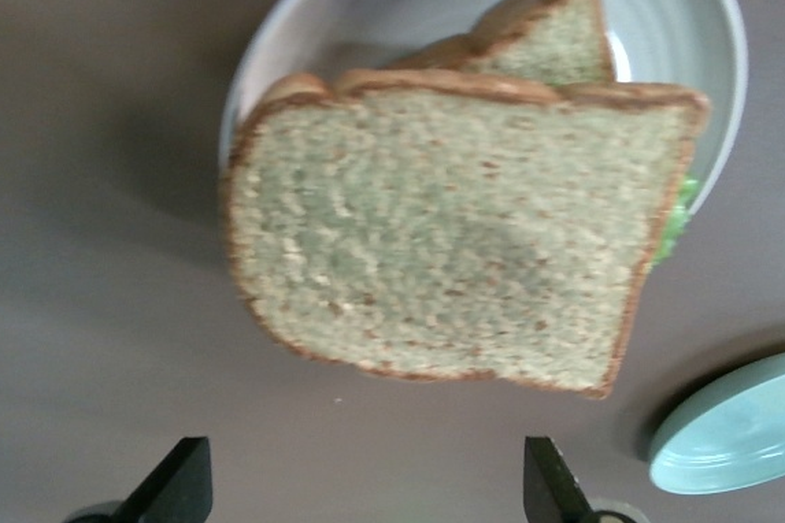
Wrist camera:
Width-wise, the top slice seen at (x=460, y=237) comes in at 12 cm.
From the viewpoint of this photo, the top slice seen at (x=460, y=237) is 15 cm away.
